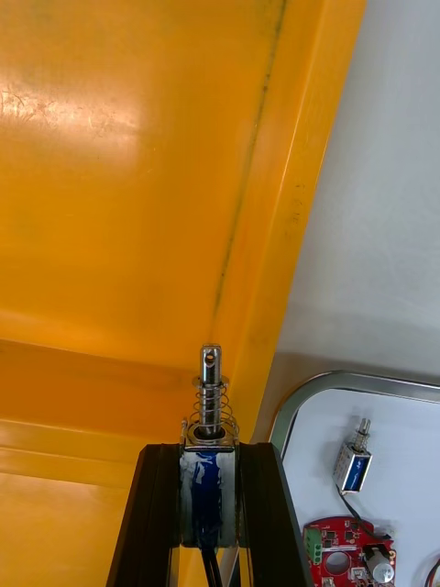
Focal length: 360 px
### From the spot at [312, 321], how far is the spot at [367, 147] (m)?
They're about 0.109 m apart.

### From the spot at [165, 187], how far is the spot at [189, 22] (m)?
They're about 0.085 m apart.

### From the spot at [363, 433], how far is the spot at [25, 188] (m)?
They're about 0.266 m apart.

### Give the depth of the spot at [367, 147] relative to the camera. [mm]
207 mm.

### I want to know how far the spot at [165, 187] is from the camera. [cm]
Estimated at 20.5 cm.

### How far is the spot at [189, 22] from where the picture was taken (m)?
It's 0.185 m away.

